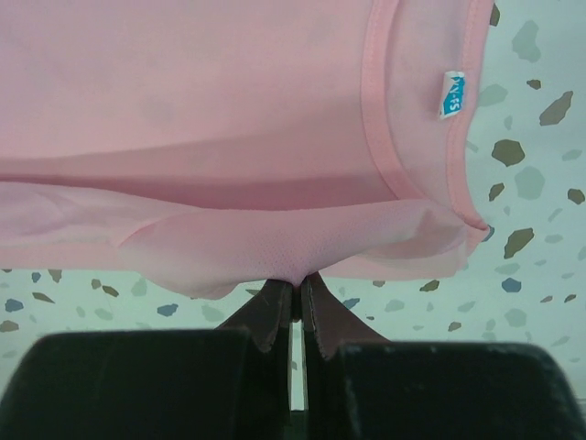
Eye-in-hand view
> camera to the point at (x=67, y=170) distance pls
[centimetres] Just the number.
24.7
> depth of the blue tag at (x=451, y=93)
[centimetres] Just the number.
21.3
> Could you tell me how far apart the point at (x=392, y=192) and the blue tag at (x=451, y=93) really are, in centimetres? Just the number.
6.9
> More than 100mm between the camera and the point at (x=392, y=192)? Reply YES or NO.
YES.
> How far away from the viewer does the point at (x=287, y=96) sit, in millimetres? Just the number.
219
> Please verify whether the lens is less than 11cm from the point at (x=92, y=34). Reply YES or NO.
NO.
